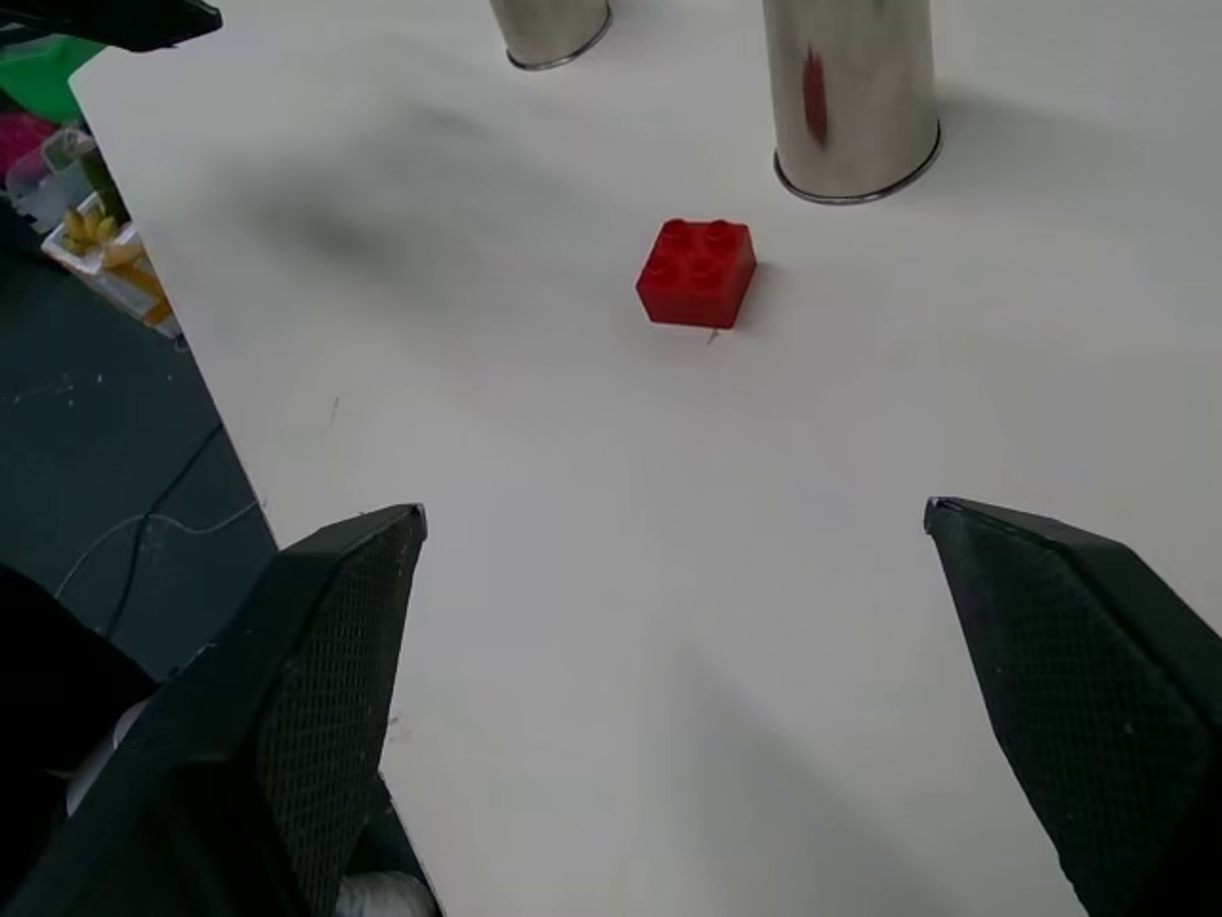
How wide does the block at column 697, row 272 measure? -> Just about 3.7cm.
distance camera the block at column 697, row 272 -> Approximately 24.5cm.
